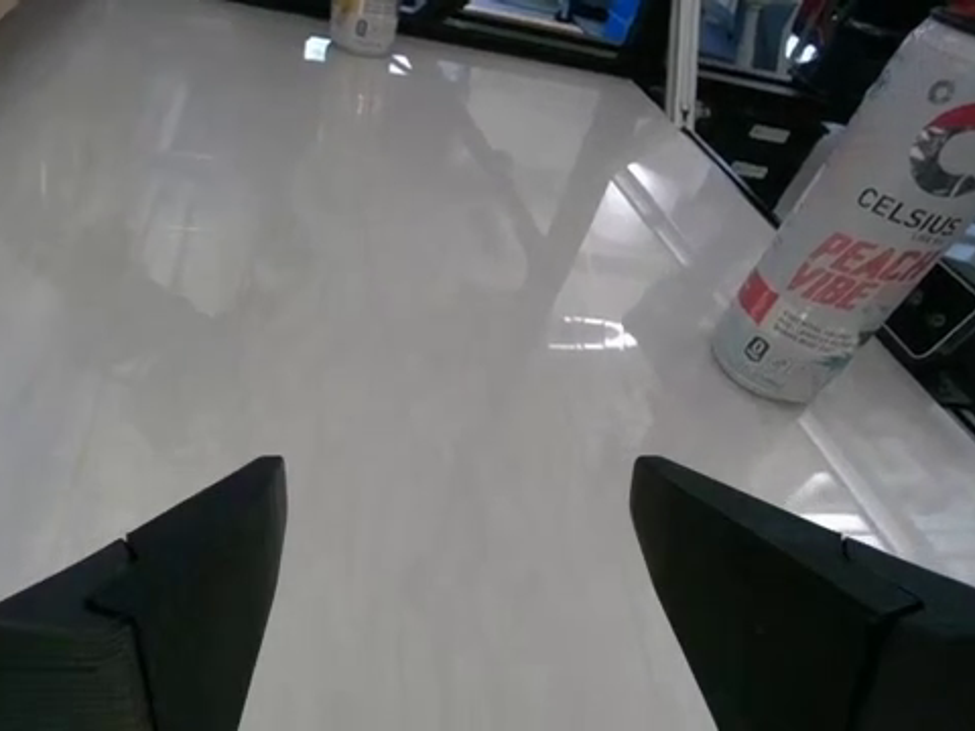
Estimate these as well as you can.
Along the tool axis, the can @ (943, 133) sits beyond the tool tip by 14.1 centimetres.
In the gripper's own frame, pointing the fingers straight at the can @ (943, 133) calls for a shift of 17.5 centimetres right and 5.7 centimetres up.
